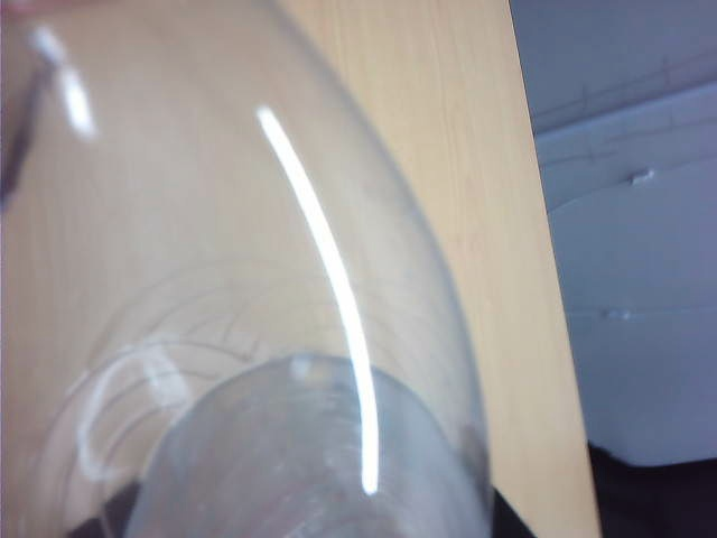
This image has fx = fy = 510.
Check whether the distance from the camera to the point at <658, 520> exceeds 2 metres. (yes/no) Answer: No
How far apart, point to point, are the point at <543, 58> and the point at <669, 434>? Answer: ~1.26 metres
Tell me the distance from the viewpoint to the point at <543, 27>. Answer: ~1.69 metres
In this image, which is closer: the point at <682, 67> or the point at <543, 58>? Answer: The point at <682, 67>
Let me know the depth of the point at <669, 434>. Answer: ~1.56 metres
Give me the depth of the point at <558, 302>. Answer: ~0.59 metres
